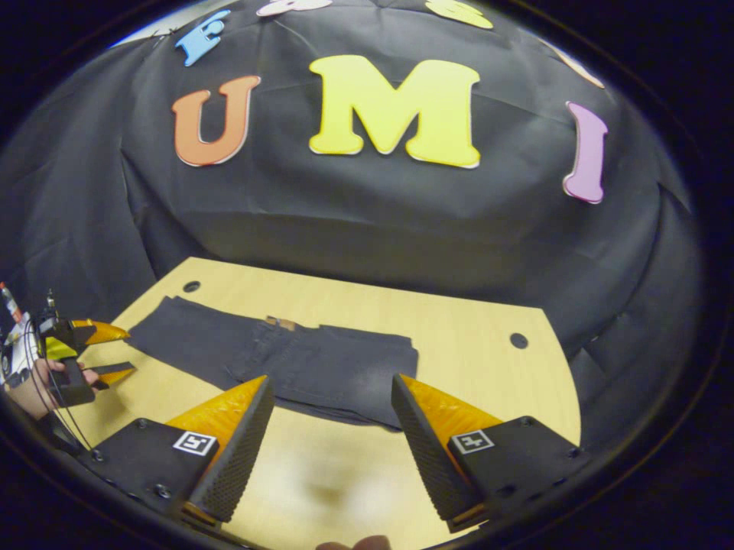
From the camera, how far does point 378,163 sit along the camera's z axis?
19.75 inches

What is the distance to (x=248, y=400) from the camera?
10.4cm

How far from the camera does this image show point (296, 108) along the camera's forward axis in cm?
44.6

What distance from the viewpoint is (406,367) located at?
404 mm

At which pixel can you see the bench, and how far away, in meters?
(468, 321), 0.572 meters

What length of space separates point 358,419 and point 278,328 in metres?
0.246

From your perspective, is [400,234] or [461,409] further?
[400,234]

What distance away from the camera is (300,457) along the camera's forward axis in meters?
0.258

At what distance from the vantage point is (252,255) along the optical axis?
0.689m

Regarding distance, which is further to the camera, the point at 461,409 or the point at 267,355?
the point at 267,355

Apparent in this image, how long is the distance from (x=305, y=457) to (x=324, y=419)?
3.19 inches

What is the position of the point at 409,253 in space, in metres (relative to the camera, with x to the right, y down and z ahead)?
(0.108, -0.060, 0.613)

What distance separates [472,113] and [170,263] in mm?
1030

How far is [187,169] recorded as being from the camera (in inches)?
20.67

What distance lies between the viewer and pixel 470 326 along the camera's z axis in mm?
556

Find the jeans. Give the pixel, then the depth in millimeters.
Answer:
[284,363], 378 millimeters

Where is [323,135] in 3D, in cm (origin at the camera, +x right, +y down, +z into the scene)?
(-8.9, -36.8, 48.1)

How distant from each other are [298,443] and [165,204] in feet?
2.625

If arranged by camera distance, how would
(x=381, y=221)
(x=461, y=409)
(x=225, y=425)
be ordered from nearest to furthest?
(x=225, y=425) < (x=461, y=409) < (x=381, y=221)
